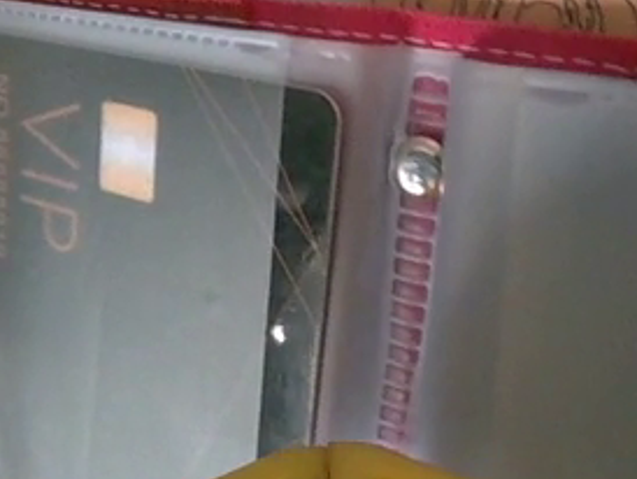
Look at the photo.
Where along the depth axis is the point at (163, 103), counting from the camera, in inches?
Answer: 4.3 in
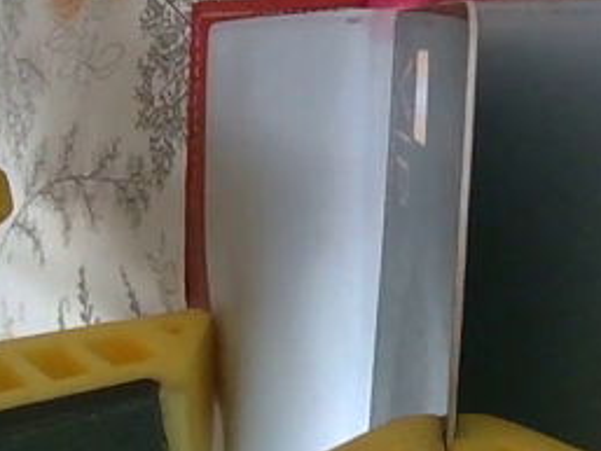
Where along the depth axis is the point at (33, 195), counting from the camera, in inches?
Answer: 11.8 in
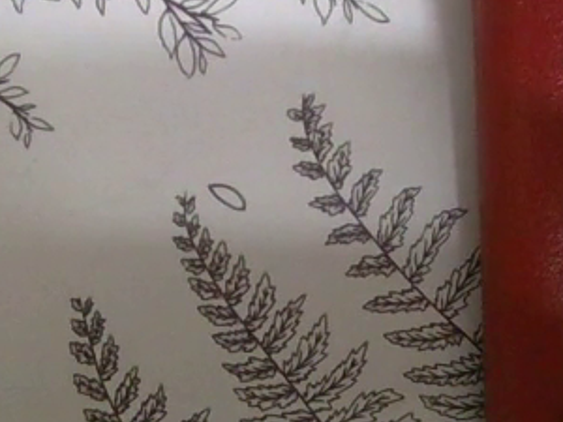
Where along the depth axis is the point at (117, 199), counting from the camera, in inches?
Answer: 3.6 in
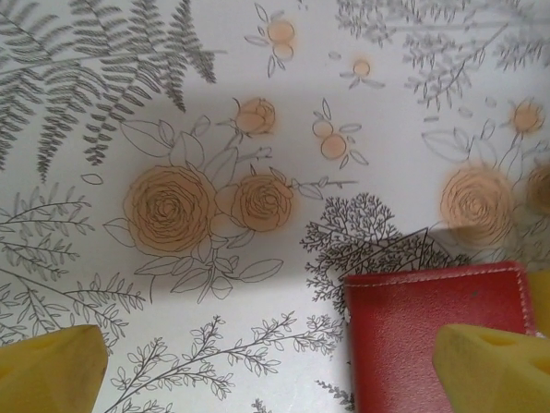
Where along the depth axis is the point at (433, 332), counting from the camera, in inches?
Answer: 6.0 in
